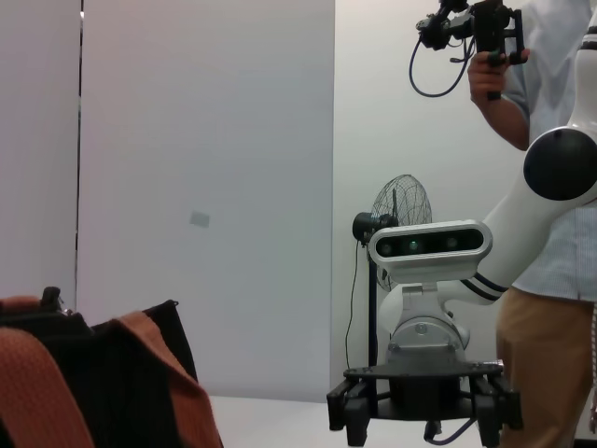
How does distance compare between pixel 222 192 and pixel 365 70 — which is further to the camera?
pixel 365 70

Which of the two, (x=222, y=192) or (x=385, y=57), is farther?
(x=385, y=57)

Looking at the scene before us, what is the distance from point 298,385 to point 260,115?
0.41 m

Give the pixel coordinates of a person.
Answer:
[554,234]

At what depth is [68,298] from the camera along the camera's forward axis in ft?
2.86

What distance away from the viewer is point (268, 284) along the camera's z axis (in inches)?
33.90

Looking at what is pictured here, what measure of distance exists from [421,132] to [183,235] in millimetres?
1735

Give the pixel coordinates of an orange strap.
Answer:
(37, 393)

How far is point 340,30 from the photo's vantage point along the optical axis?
2431 millimetres

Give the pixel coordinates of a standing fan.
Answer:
[401, 210]

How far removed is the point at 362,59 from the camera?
7.937ft

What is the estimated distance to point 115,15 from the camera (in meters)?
0.89

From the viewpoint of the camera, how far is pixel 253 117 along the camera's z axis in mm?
867

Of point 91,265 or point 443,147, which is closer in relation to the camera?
point 91,265

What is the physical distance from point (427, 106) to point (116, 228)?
180.5 centimetres

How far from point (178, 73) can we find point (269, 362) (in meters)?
0.47

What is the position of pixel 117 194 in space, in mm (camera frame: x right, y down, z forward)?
(-272, -50, 887)

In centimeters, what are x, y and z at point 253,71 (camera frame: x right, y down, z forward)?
(-5.9, -23.6, 86.8)

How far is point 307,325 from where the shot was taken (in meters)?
0.85

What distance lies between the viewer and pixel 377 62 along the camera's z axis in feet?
7.91
